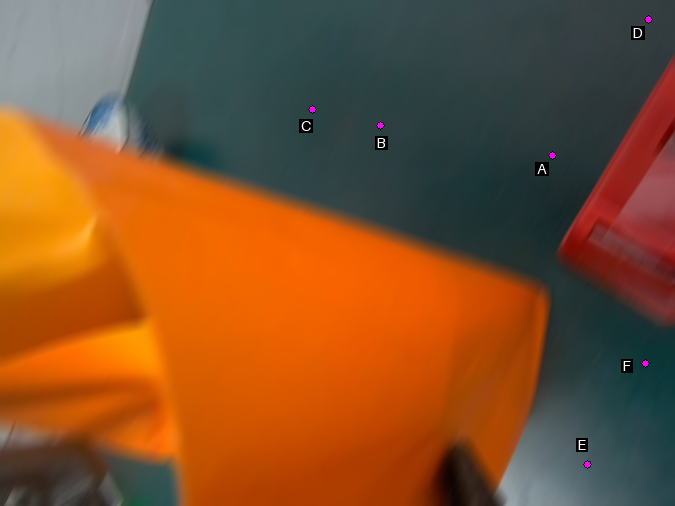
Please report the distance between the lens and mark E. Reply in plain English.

Looking through the camera, mark E is about 16.2cm away.

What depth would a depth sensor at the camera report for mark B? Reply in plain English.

From where the picture was taken, mark B is about 27.2cm away.

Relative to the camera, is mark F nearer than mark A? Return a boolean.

True

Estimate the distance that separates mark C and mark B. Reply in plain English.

The actual distance between mark C and mark B is close to 7.7cm.

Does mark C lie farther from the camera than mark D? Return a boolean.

True

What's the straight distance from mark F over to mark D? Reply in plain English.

The segment joining mark F and mark D has a length of 17.2cm.

